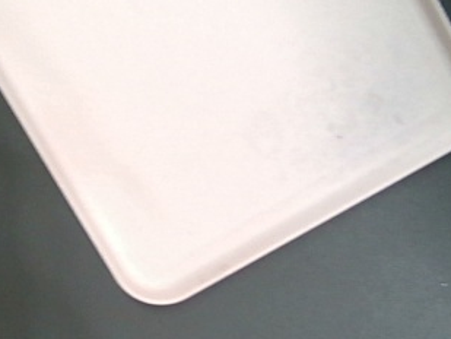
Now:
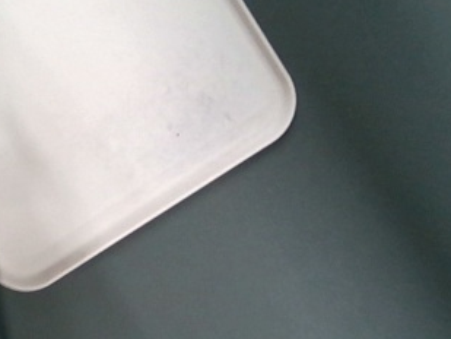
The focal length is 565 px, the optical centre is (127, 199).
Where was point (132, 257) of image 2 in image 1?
[277, 273]
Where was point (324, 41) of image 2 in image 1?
out of view
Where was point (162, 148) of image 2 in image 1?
[321, 151]
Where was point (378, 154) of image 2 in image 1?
out of view
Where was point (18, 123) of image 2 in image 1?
[159, 116]
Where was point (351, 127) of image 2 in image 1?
out of view
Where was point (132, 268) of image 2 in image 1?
[276, 284]
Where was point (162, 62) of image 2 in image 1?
[328, 53]
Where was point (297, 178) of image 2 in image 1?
out of view
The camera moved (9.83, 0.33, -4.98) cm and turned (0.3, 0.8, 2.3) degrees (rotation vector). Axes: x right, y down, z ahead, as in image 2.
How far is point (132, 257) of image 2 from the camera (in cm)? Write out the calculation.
In image 1: (277, 273)
Lens distortion: small
Without the rotation = (277, 273) rotated by (-0.3, -0.8, -2.3) degrees = (272, 270)
Disparity in x = 272 - 132 = 140 px
Pixels from centre = 272 - 127 = 145 px
Depth = (focal length * move right - pixels from centre * move ahead) / disparity = (565 * 9.83 - 145 * (-4.98)) / 140 = (5553.95 - (-722.1)) / 140 = 6276.05 / 140 = 44.8 cm
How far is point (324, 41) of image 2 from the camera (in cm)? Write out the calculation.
In image 1: out of view, so can't triangulate
Estimated depth ≈ 41.8 cm
